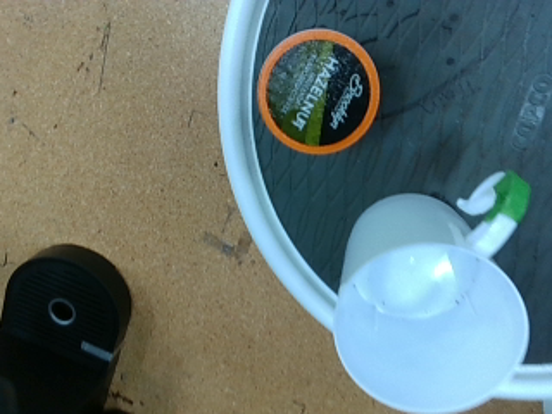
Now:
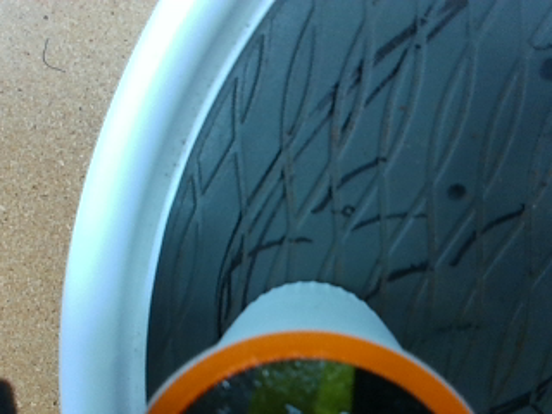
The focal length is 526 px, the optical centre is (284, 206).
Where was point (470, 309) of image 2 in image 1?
[394, 60]
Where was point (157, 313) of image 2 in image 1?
[257, 63]
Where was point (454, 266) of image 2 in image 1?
[388, 39]
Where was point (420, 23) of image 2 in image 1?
out of view
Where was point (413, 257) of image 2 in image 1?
[371, 35]
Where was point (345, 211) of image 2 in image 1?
[342, 13]
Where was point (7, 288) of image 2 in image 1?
[132, 111]
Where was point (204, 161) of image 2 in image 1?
out of view
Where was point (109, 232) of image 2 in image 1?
[241, 19]
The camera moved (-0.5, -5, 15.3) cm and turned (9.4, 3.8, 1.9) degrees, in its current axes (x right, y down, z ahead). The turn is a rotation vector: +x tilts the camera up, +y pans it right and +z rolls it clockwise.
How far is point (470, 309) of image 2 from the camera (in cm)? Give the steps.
In image 1: (394, 60)
Lens distortion: small
With the camera's turn undone = (394, 60) rotated by (-9.4, -3.8, -1.9) degrees = (352, 148)
Parallax in y = 148 - 309 = -161 px
Pixels from centre = 148 - 206 = -58 px
Depth = (focal length · move down - pixels from centre · move ahead) / parallax = (526 · (-5) - (-58) · 15.3) / (-161) = (-2630 - (-887.4)) / (-161) = -1742.6 / (-161) = 10.8 cm
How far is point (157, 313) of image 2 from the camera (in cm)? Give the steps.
In image 1: (257, 63)
Lens distortion: small
With the camera's turn undone = (257, 63) rotated by (-9.4, -3.8, -1.9) degrees = (220, 153)
Parallax in y = 153 - 313 = -160 px
Pixels from centre = 153 - 206 = -53 px
Depth = (focal length · move down - pixels from centre · move ahead) / parallax = (526 · (-5) - (-53) · 15.3) / (-160) = (-2630 - (-810.9)) / (-160) = -1819.1 / (-160) = 11.4 cm
